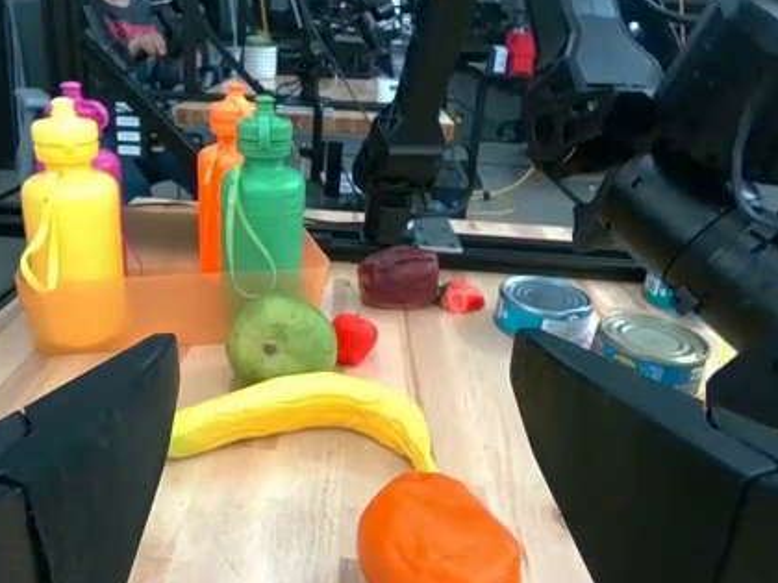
Question: Estimate the green pear's real width, not how big it looks in the image. Answer in centimeters. Just the number.
Answer: 8

Question: What's the distance from my viewpoint to the green pear in centimeters? Just the number.
Answer: 42

Question: For the log: distance between the green pear near (282, 343) and the banana near (325, 398) in centimeters? Just the number.
Answer: 5

Question: Estimate the camera's range to the banana. Answer in centimeters. Just the number.
Answer: 40

